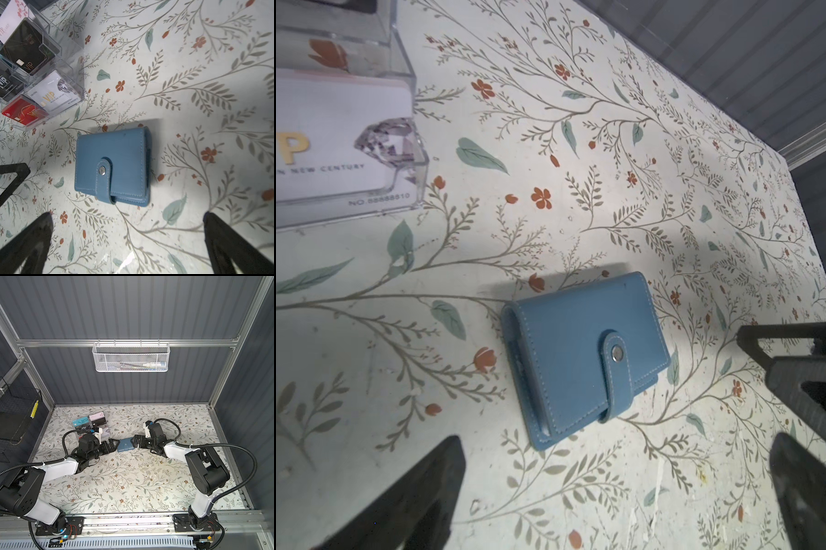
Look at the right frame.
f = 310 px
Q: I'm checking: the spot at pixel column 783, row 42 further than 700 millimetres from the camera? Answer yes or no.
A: No
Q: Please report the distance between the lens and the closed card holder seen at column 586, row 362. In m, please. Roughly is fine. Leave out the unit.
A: 0.18
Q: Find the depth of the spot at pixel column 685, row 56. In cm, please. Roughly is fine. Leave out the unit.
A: 43
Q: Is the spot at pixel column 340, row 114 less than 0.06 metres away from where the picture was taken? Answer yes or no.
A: No
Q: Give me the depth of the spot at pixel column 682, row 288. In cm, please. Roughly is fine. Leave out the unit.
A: 28
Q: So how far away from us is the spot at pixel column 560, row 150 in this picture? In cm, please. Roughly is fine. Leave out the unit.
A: 25
